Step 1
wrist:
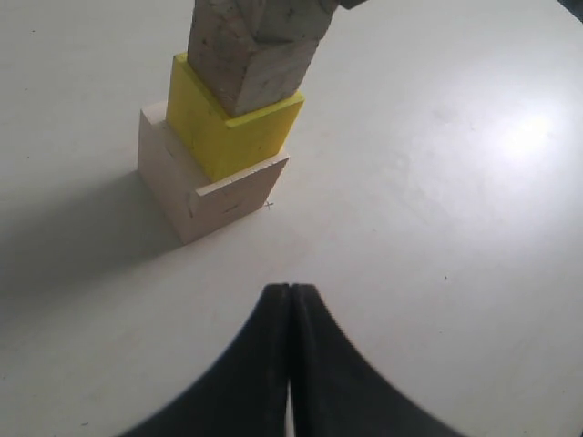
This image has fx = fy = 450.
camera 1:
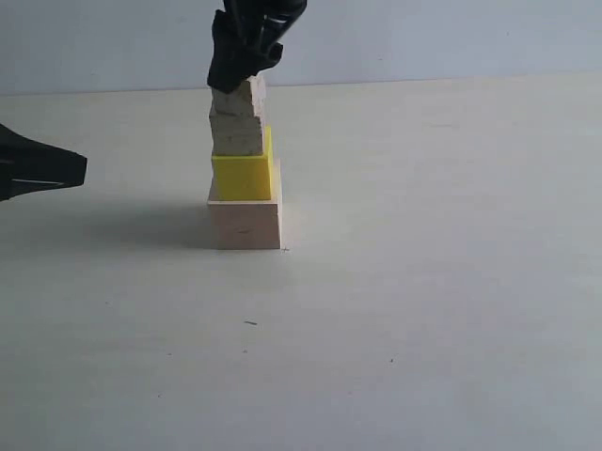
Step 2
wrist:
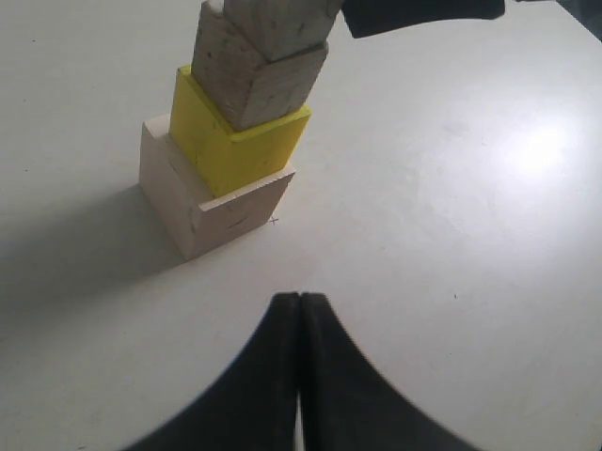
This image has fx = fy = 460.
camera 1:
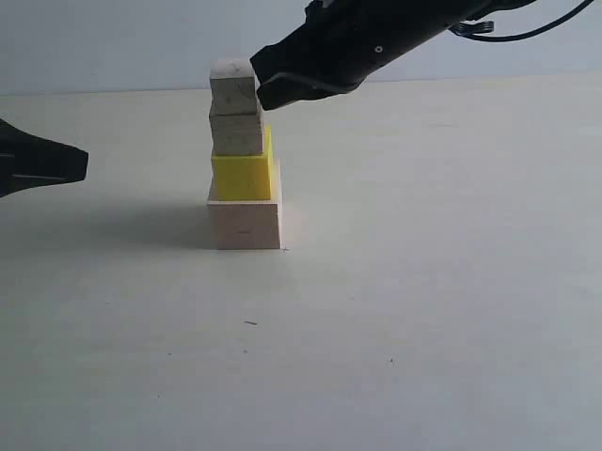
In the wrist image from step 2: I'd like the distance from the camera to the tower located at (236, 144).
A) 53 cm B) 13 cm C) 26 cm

C

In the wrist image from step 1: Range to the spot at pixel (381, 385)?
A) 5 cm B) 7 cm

B

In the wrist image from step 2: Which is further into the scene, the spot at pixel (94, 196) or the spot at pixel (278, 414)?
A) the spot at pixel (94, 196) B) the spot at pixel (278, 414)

A

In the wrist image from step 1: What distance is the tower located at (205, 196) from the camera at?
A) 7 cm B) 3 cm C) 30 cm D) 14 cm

C

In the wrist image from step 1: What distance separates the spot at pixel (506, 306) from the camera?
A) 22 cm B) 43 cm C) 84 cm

B

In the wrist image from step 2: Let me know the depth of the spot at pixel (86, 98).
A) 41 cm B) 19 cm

A

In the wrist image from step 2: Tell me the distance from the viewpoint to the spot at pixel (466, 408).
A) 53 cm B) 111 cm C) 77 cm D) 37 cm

D

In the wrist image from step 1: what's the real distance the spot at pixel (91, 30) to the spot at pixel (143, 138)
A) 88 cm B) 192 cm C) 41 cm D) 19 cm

D

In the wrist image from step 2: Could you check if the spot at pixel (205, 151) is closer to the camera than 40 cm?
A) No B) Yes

B

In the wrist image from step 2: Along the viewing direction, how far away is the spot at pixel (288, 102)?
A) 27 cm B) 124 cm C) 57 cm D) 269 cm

A

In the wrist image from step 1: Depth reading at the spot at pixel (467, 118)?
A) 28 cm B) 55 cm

B

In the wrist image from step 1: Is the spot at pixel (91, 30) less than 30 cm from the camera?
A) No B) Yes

A

